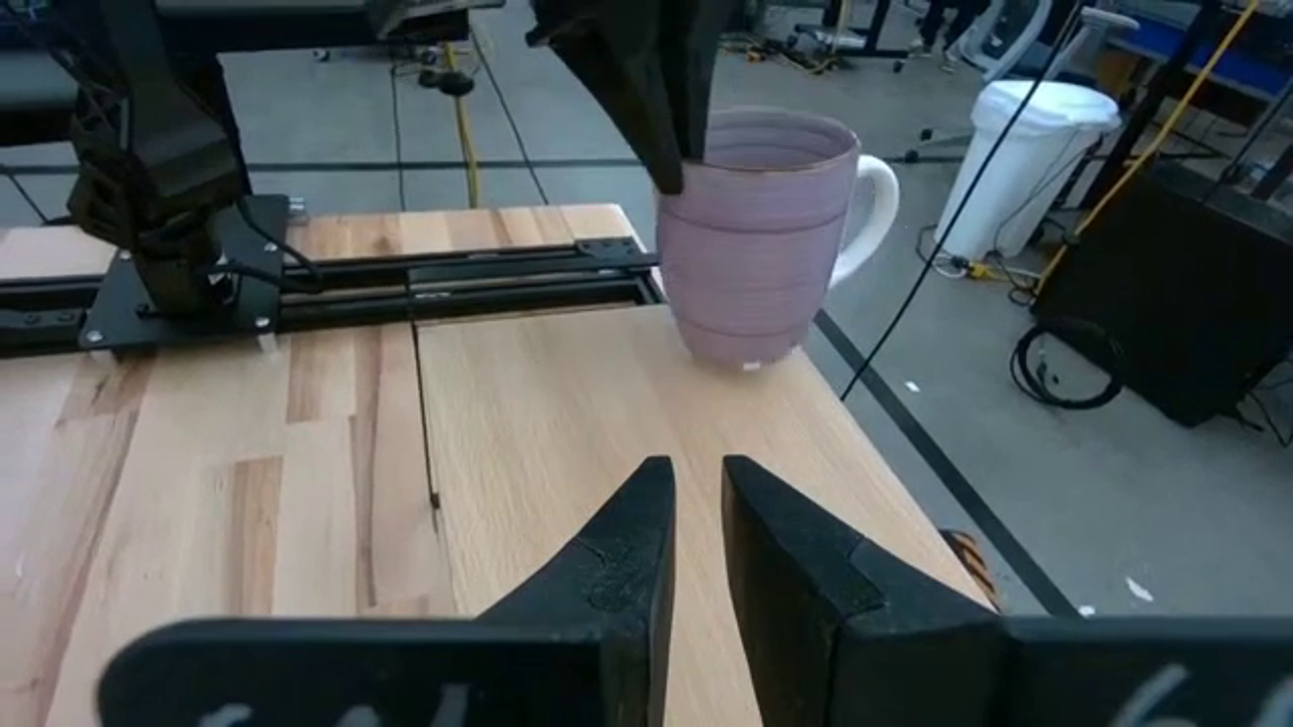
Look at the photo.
### Would a 0.1 meters slot accommodate the lilac mug at [758, 231] widthwise?
Yes

### The lilac mug at [758, 231]: how long? Roughly is fine.
0.12 meters

### What's the range from the camera to the lilac mug at [758, 231]? Roughly is fine.
0.25 meters

